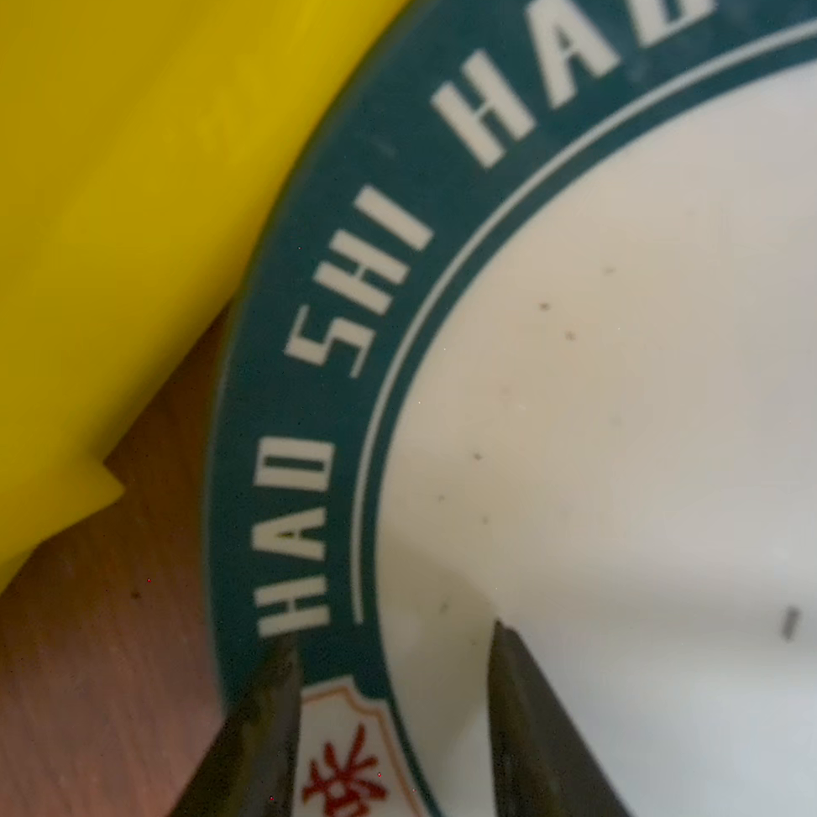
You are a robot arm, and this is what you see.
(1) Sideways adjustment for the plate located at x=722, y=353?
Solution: right 1.9 in
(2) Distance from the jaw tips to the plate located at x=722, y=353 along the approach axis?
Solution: approximately 0.5 in
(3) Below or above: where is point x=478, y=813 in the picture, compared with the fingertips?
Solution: below
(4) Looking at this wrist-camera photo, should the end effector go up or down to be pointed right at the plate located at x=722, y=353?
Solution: up
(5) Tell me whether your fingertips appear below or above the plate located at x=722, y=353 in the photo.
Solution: below
